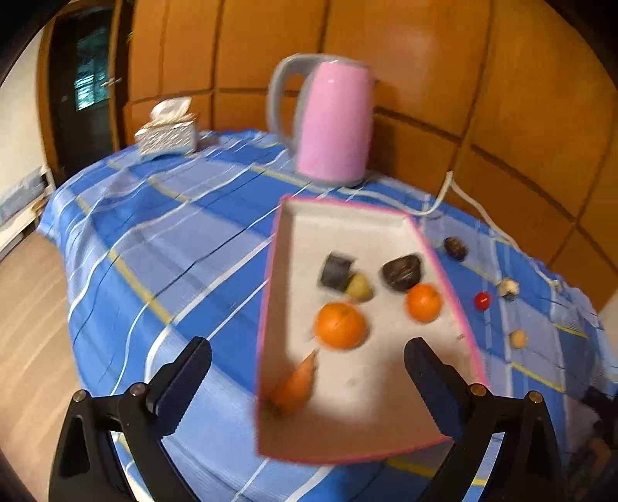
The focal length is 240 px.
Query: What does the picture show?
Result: A robot gripper is held over a table with a blue striped cloth, where a pink-edged tray holds several small objects and a pink kettle stands behind it.
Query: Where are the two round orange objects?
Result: They are in the pink-edged tray.
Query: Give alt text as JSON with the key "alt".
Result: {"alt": "Black gripper fingers above a pink-edged tray of small items on a blue striped tablecloth, with a pink kettle and a tissue box behind"}
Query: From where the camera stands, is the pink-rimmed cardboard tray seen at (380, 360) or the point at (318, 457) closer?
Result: The point at (318, 457), by the look of it.
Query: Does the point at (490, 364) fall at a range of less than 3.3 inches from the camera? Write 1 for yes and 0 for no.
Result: 0
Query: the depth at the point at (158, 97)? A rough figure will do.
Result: Maybe 27 inches.
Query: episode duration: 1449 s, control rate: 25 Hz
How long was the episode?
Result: 1449 s
